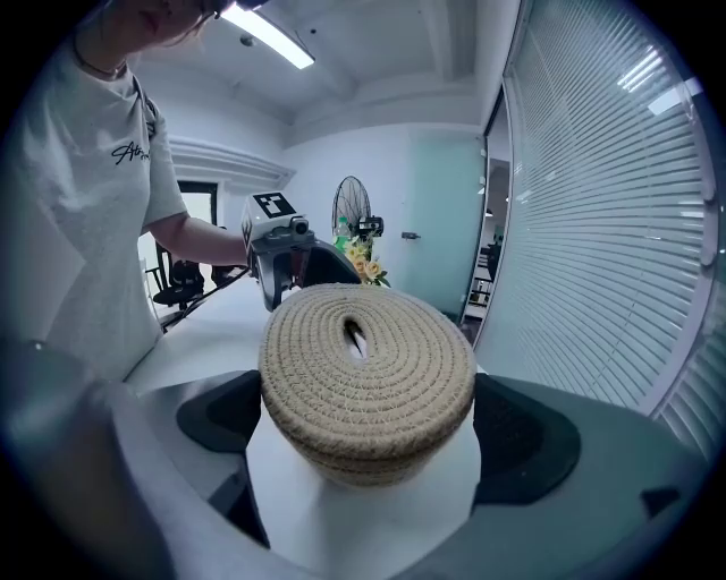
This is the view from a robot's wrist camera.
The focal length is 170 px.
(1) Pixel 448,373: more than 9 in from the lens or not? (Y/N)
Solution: N
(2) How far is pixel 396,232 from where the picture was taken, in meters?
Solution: I'd estimate 1.993 m.
